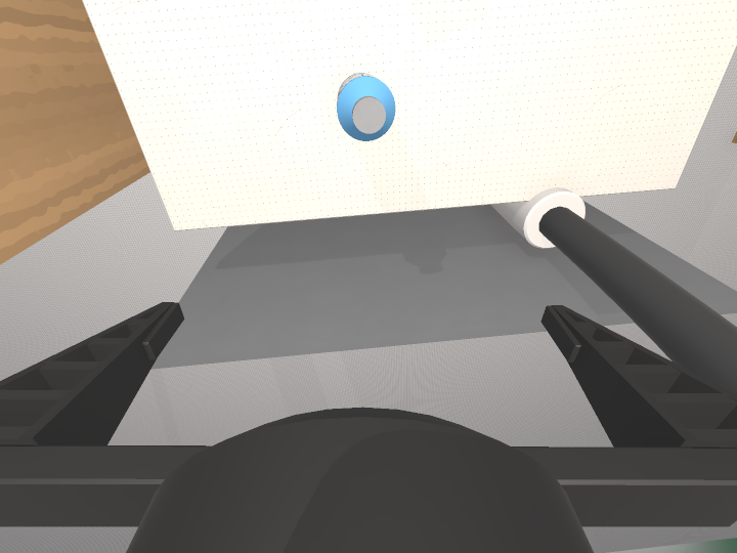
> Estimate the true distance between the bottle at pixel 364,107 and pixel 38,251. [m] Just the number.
1.600
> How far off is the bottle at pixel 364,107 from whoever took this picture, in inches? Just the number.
12.1
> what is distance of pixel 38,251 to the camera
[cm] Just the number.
130.9
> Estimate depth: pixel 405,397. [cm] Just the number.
192.4
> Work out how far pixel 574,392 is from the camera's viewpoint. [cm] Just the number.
200.9
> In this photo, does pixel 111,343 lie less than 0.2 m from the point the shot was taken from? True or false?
true
